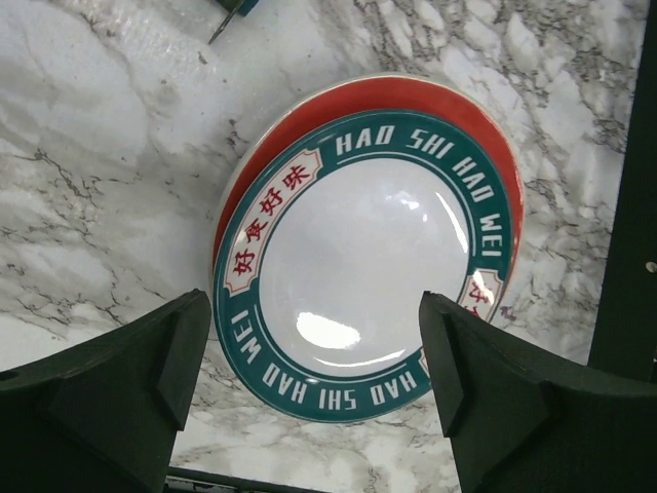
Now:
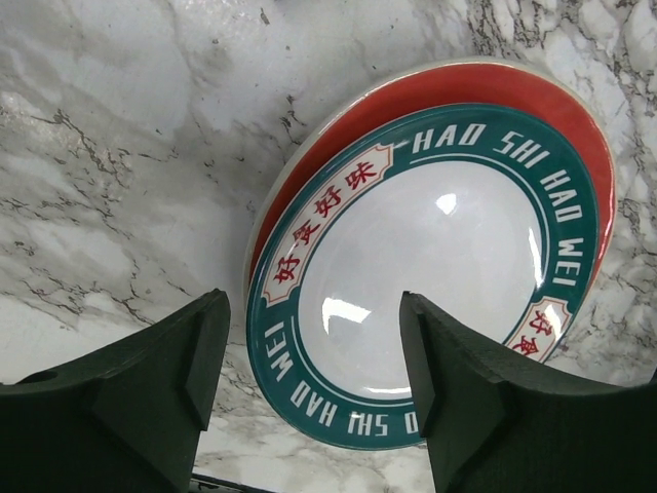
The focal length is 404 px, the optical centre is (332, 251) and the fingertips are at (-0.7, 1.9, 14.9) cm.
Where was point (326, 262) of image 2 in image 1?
[278, 254]
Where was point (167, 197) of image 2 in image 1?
[137, 213]
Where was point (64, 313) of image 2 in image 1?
[54, 325]
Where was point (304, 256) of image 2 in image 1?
[258, 250]
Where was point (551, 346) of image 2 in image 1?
[491, 312]
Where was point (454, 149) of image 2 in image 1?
[373, 148]
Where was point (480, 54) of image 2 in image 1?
[386, 71]
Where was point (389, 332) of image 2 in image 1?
[347, 313]
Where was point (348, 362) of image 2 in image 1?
[311, 342]
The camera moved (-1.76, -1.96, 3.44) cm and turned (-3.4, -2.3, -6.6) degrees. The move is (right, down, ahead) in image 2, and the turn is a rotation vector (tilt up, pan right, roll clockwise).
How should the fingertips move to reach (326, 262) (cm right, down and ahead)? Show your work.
Same point in image 1: (278, 254)
Lens distortion: small
Without the rotation = (278, 254) rotated by (3.4, 2.3, 6.6) degrees = (296, 225)
Shift in y = 225 - 262 = -37 px
Pixels from centre = 225 - 251 = -26 px
Depth = (focal length * move down - pixels from centre * move ahead) / shift = (404 * (-1.96) - (-26) * 3.44) / (-37) = (-791.84 - (-89.44)) / (-37) = -702.4 / (-37) = 19.0 cm
Right of the camera = (x - centre x) * depth / focal length = (326 - 332) * 19.0 / 404 = -0.3 cm
Down from the camera = (y - centre y) * depth / focal length = (262 - 251) * 19.0 / 404 = 0.5 cm
From the fingertips = (right, down, depth) - fingertips = (-0.3, 0.5, 19.0) - (-0.7, 1.9, 14.9) = (0.4, -1.4, 4.1) cm
Would closing now pinch that exact spot? no
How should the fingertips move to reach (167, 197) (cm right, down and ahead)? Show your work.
Same point in image 1: (137, 213)
Lens distortion: small
Without the rotation = (137, 213) rotated by (3.4, 2.3, 6.6) degrees = (162, 168)
Shift in y = 168 - 197 = -29 px
Pixels from centre = 168 - 251 = -83 px
Depth = (focal length * move down - pixels from centre * move ahead) / shift = (404 * (-1.96) - (-83) * 3.44) / (-29) = (-791.84 - (-285.52)) / (-29) = -506.32 / (-29) = 17.5 cm
Right of the camera = (x - centre x) * depth / focal length = (167 - 332) * 17.5 / 404 = -7.1 cm
Down from the camera = (y - centre y) * depth / focal length = (197 - 251) * 17.5 / 404 = -2.3 cm
From the fingertips = (right, down, depth) - fingertips = (-7.1, -2.3, 17.5) - (-0.7, 1.9, 14.9) = (-6.4, -4.2, 2.6) cm
Would closing now pinch that exact spot? no
